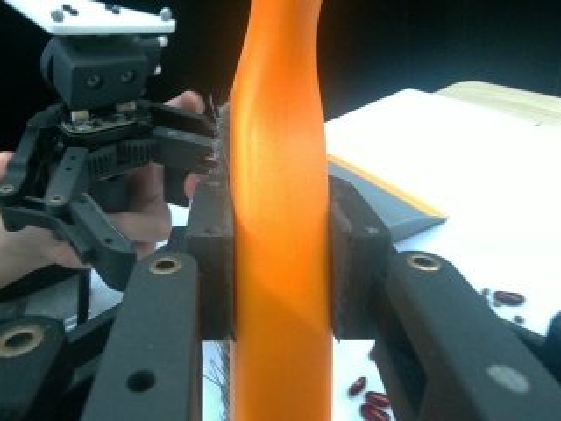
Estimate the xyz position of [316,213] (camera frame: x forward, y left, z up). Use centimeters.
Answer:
(8.7, -0.8, -0.1)

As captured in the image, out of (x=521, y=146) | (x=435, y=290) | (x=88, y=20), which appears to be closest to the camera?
(x=435, y=290)

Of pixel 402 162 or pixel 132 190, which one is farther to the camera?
pixel 402 162

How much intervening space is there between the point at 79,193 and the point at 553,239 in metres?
0.320

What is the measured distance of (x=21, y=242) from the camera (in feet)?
0.898

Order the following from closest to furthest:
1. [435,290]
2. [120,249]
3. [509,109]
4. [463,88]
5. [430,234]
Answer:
[435,290]
[120,249]
[430,234]
[509,109]
[463,88]

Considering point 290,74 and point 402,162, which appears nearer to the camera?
point 290,74

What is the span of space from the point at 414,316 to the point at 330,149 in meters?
0.432

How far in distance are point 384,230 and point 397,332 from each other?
0.020 m

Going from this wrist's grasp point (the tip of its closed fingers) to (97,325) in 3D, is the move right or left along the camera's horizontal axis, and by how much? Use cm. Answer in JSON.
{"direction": "left", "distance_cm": 3.2}

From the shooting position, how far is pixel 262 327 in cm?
8.3

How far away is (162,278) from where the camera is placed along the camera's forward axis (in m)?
0.068

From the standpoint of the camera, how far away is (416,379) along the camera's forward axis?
69 millimetres

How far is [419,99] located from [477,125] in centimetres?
11.5

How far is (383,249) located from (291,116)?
0.111 ft

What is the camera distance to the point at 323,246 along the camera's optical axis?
88 mm

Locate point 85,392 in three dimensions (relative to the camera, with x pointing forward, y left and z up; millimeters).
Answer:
(61, 33, -31)

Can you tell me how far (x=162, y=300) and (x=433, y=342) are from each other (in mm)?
42

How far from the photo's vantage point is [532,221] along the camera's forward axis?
0.316m

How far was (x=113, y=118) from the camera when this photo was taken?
20.9 cm

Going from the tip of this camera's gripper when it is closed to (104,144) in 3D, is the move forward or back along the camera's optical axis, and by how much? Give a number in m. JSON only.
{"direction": "forward", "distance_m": 0.089}

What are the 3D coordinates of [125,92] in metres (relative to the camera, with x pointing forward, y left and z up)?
(0.212, 0.090, 0.069)

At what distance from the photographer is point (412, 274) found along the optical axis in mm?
73

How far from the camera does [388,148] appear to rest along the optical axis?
45.7cm

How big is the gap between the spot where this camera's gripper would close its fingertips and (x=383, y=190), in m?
0.293

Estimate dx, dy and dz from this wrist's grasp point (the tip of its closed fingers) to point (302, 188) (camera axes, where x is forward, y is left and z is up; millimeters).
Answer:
(-28, -7, 13)

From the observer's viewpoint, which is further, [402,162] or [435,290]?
[402,162]
